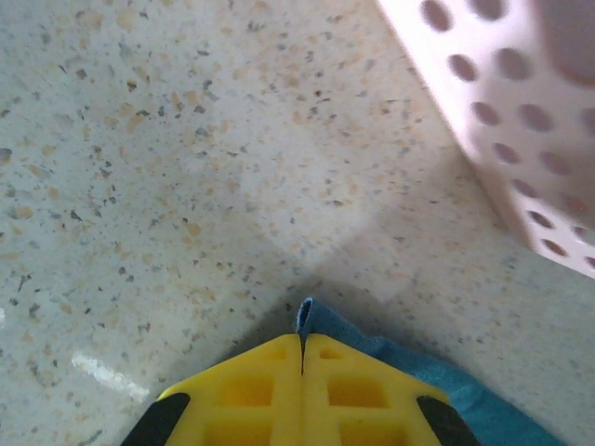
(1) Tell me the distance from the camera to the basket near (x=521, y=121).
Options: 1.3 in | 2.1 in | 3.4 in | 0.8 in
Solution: 3.4 in
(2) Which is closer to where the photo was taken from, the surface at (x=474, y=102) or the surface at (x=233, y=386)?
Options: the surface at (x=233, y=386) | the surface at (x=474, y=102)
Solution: the surface at (x=233, y=386)
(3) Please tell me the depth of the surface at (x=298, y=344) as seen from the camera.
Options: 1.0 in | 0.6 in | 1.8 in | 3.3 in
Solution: 3.3 in
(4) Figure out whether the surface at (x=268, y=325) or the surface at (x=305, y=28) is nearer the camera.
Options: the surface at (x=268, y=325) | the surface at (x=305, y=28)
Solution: the surface at (x=305, y=28)
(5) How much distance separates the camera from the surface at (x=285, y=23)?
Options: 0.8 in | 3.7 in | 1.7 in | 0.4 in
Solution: 3.7 in
